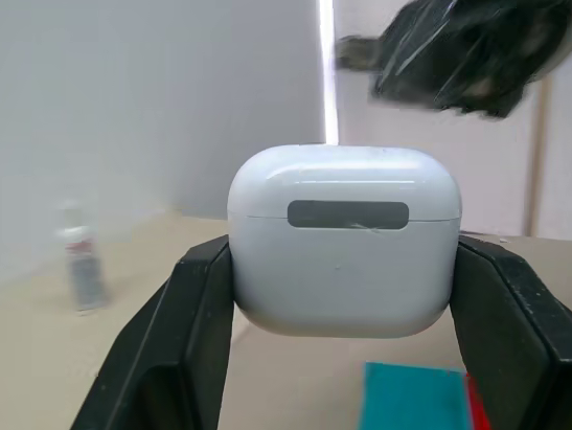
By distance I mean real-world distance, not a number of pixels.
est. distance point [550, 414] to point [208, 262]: 6.4 centimetres
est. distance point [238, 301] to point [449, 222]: 4.8 centimetres
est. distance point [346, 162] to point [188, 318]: 4.3 centimetres
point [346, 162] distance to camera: 8.4 centimetres
